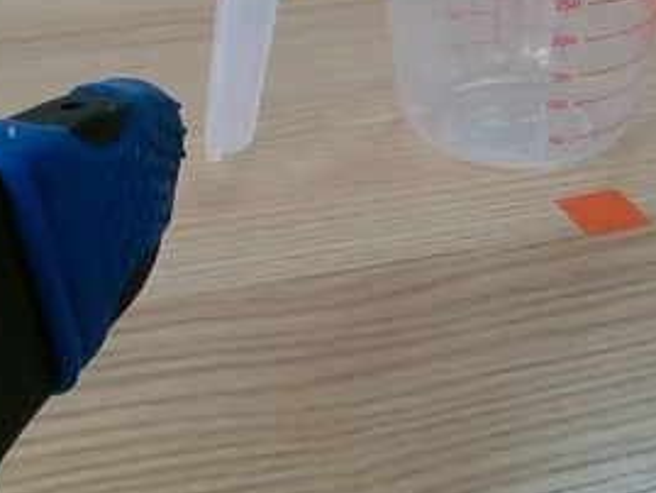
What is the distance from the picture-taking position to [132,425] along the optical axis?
0.699 ft

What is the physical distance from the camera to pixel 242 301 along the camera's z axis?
24.6 cm

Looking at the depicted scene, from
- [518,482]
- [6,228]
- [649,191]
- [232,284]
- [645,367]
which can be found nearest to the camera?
[6,228]

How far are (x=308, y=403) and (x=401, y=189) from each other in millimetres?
89

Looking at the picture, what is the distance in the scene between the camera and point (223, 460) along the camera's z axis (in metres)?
0.203

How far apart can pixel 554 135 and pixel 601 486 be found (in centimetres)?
12.0

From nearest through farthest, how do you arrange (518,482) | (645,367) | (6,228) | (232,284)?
(6,228) < (518,482) < (645,367) < (232,284)

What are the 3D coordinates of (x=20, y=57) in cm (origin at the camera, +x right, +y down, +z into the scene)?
(-11.7, -7.3, 37.7)

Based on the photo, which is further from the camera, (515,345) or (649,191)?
(649,191)

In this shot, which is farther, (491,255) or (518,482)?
(491,255)

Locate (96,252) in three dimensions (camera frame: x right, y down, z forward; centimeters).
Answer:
(-2.4, 0.0, 10.3)

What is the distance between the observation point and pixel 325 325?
9.27 inches

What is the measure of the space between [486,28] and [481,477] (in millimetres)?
121

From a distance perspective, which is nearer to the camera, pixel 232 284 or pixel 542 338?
pixel 542 338

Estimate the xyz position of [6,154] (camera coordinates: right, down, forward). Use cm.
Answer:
(-2.9, -0.9, 9.0)

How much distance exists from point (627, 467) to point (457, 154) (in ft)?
0.416

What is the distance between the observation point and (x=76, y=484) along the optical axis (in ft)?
0.661

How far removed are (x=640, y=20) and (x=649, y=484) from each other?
0.134m

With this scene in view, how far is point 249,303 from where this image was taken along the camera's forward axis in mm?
245

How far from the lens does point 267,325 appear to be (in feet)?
0.778

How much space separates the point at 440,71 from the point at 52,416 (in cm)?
13.7

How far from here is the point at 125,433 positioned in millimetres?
212

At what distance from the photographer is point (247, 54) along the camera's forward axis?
0.270 meters
